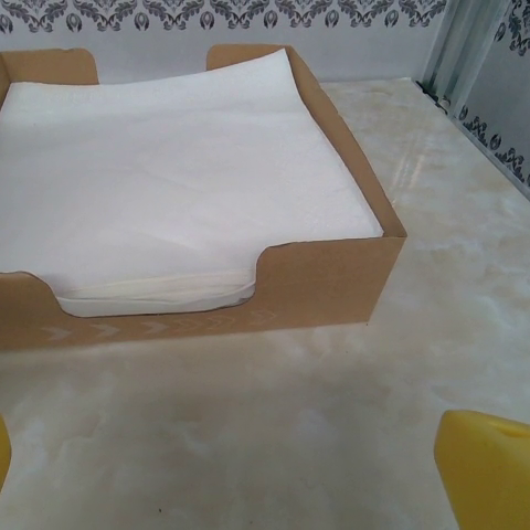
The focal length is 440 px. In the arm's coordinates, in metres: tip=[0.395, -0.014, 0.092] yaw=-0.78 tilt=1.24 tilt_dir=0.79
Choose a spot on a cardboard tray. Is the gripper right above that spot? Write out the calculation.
Cardboard tray: at (317, 282)
Going straight down, the gripper lands: below the picture
Gap right in the picture ≈ 0.041 m
Gap up in the picture ≈ 0.088 m
Picture right, in the arm's axes = (cos(yaw), sin(yaw)) = (cos(-0.78), sin(-0.78)) = (0.711, -0.703)
Picture up, in the arm's axes = (-sin(yaw), cos(yaw)) = (0.703, 0.711)
Move = gap right × picture right + gap up × picture up = 0.041 × (0.711, -0.703) + 0.088 × (0.703, 0.711) = (0.091, 0.034) m
Goal = tip + move = (0.395, -0.014) + (0.091, 0.034) = (0.486, 0.020) m
Distance to move = √(0.091² + 0.034²) = 0.097 m
Lined up (within 0.02 m)? 0.097 ≥ 0.02, so no
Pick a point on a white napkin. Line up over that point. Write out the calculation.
White napkin: at (140, 195)
Going straight down, the gripper lands: below the picture
Gap right in the picture ≈ -0.040 m
Gap up in the picture ≈ 0.135 m
Picture right, in the arm's axes = (cos(yaw), sin(yaw)) = (cos(-0.78), sin(-0.78)) = (0.711, -0.703)
Picture up, in the arm's axes = (-sin(yaw), cos(yaw)) = (0.703, 0.711)
Move = gap right × picture right + gap up × picture up = -0.040 × (0.711, -0.703) + 0.135 × (0.703, 0.711) = (0.066, 0.124) m
Goal = tip + move = (0.395, -0.014) + (0.066, 0.124) = (0.461, 0.110) m
Distance to move = √(0.066² + 0.124²) = 0.140 m
Lined up already (within 0.02 m)? 0.140 ≥ 0.02, so no
